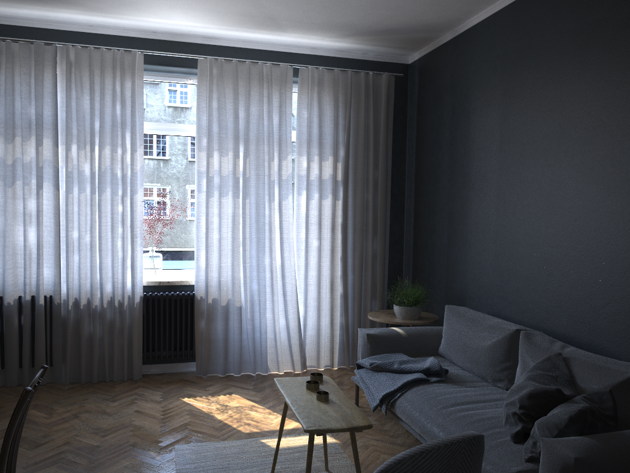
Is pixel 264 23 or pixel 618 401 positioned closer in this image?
pixel 618 401

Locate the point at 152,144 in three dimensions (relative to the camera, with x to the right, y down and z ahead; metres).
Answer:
(-1.49, -0.92, 4.99)

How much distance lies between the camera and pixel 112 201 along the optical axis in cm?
454

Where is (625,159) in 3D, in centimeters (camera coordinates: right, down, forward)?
(162, -45, 285)

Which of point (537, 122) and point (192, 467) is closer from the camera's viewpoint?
point (192, 467)

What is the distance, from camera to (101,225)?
451cm

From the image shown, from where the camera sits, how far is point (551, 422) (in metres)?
2.28

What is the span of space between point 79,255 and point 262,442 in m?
2.23

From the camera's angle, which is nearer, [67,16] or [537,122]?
[537,122]

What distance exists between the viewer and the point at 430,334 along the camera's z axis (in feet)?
13.5

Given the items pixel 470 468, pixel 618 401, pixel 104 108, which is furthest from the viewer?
pixel 104 108

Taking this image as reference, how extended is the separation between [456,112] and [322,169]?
1.27 metres

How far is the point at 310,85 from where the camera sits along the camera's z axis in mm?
4912

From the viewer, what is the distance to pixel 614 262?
9.58 ft

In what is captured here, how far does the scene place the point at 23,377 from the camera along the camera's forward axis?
14.7ft

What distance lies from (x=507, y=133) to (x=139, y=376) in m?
3.56

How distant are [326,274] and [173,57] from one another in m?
2.37

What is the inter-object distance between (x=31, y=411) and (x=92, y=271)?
1.17 meters

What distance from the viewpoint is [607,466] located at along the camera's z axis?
79.4 inches

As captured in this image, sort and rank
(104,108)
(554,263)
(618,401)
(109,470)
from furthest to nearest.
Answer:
(104,108) → (554,263) → (109,470) → (618,401)

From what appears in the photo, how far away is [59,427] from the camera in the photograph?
3.65 metres

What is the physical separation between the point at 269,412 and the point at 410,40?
3.36 m

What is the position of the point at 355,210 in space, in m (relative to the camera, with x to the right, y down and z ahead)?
(0.39, -0.33, 5.14)
